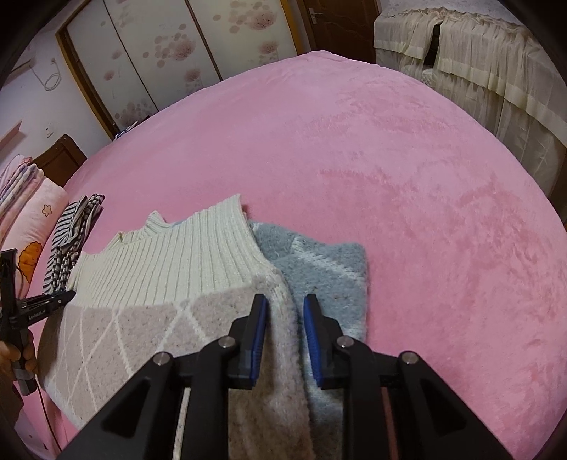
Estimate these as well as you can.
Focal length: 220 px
Query: Which is nearer to the camera, would you say: pixel (137, 316) or pixel (359, 162)?
Result: Pixel (137, 316).
Query: What's the depth of pixel (433, 326) in this frame?
Result: 10.4 centimetres.
Query: What is the depth value of pixel (447, 154)?
Result: 17.6 centimetres.
